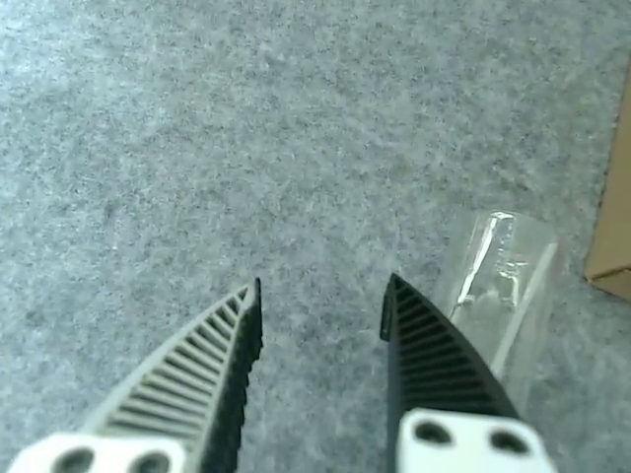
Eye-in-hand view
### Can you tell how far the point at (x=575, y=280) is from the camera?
~19.1cm

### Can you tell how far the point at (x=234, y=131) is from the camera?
~20.4cm

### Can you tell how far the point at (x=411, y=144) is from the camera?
~20.7cm

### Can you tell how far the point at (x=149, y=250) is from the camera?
~18.4cm

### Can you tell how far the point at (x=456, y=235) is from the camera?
~19.4cm

